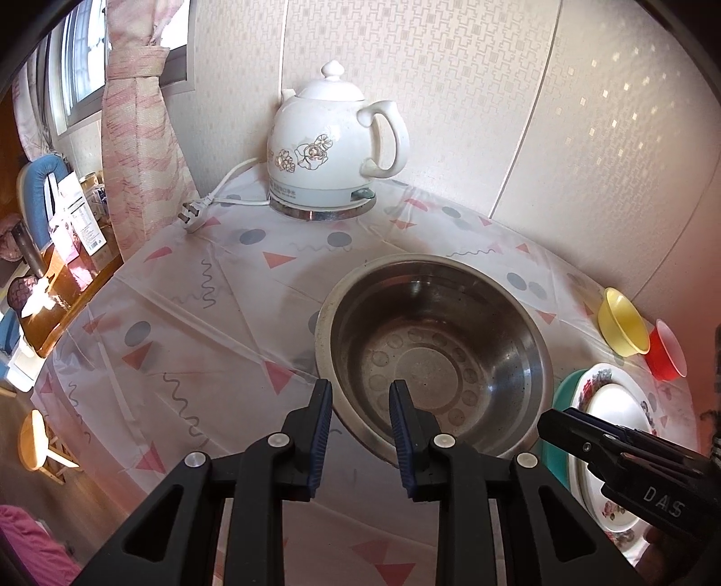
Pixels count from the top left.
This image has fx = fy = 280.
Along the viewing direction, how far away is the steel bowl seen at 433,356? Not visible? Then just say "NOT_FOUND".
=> 0.227 meters
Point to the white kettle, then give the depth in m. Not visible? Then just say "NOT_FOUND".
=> 334,148, 0.259 meters
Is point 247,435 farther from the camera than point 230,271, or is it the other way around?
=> point 230,271
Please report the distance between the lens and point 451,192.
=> 0.404 meters
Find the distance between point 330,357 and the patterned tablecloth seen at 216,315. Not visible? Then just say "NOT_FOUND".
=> 0.129 meters
